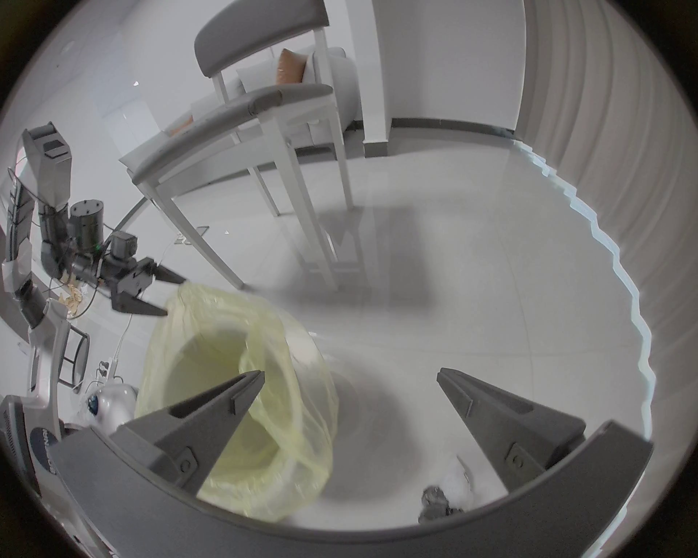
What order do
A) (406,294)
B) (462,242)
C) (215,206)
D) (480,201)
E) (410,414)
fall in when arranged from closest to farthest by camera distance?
1. (410,414)
2. (406,294)
3. (462,242)
4. (480,201)
5. (215,206)

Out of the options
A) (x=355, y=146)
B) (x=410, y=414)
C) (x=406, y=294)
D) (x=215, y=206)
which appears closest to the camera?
(x=410, y=414)

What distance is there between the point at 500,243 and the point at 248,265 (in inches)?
34.14

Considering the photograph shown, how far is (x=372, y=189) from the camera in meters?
0.777

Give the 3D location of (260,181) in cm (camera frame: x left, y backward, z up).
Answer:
(34.6, -64.6, 38.2)

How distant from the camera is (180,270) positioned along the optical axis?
0.717 metres

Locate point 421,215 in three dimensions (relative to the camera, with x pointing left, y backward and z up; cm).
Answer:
(-26.0, -62.8, 23.0)

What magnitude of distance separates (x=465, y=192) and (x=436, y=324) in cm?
61.7

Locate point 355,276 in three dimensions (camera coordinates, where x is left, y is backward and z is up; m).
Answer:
(-0.020, -0.523, 0.009)

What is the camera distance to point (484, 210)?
59.8 centimetres

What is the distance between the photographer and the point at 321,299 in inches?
19.71

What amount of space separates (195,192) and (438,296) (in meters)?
2.077

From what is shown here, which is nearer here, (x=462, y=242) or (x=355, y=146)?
(x=462, y=242)

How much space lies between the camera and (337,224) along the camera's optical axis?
67.1 cm

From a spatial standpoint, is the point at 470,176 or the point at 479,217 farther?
the point at 470,176

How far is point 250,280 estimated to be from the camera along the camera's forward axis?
587 mm

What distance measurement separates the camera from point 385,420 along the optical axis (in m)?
0.316

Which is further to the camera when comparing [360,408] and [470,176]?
[470,176]

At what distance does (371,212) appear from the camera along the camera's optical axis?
0.678 meters

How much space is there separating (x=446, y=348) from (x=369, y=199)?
61.2cm

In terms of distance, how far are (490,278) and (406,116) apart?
1583 millimetres

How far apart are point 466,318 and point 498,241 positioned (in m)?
0.324

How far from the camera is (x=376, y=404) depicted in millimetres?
337
